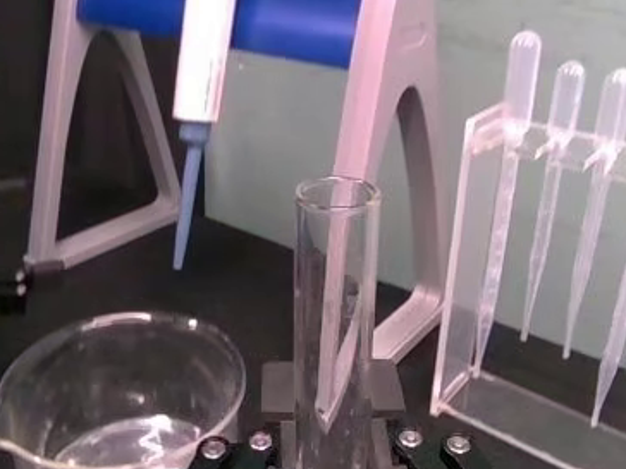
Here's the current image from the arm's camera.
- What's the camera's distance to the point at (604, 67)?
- Roughly 68.8 centimeters.
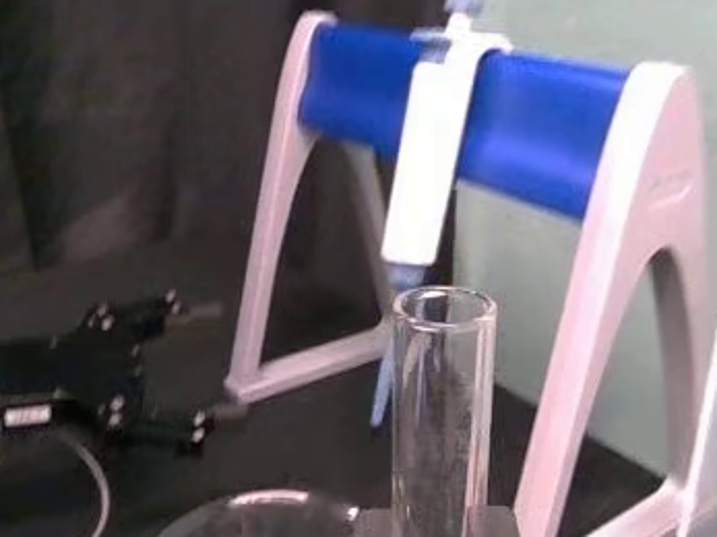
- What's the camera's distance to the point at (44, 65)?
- Roughly 78.2 centimeters.
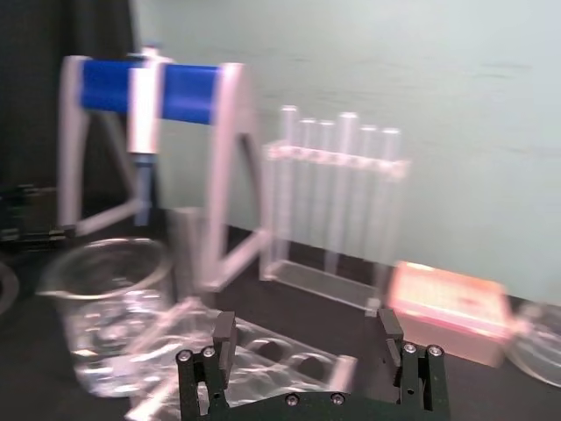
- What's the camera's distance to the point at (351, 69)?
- Roughly 71.9 centimeters.
